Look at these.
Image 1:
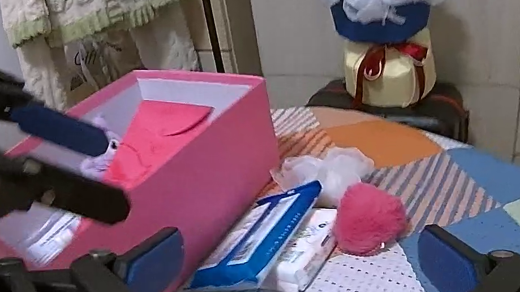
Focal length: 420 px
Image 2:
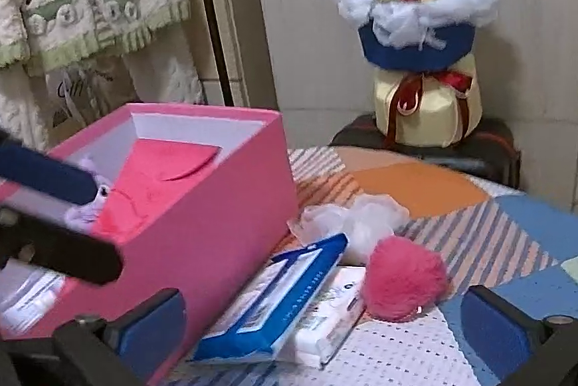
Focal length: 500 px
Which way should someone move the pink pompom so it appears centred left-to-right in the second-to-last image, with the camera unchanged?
Left.

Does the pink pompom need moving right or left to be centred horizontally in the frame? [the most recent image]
Left.

